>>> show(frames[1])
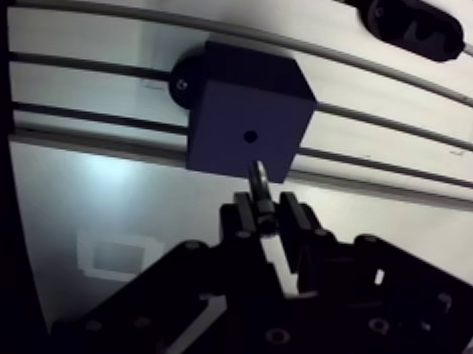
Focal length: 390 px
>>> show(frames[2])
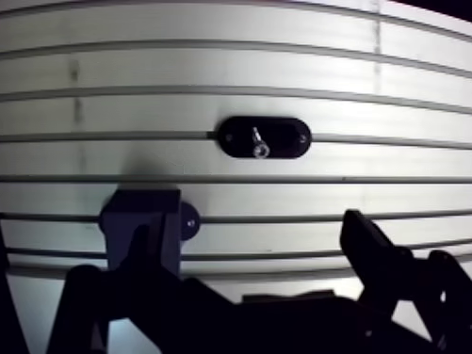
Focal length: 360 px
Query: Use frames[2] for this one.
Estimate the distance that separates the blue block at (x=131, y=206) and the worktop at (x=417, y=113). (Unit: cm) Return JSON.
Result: {"value_cm": 36.3}
